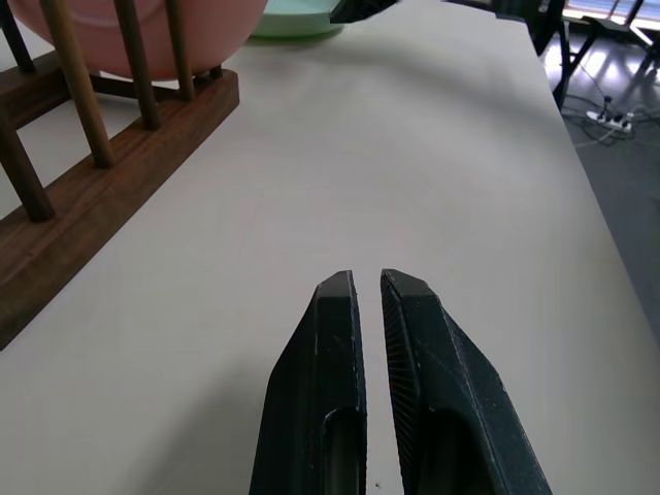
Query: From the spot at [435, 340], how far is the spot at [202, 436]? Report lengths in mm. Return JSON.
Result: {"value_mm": 82}
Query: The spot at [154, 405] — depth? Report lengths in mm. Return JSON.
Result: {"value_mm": 122}
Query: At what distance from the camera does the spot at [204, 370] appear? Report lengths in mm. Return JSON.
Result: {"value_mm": 132}
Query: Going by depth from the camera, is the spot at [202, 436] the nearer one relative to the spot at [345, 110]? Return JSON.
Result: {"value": true}
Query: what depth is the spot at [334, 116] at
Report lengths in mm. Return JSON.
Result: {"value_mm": 272}
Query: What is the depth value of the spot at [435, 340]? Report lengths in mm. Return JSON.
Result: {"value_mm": 70}
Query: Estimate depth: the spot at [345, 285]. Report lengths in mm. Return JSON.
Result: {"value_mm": 88}
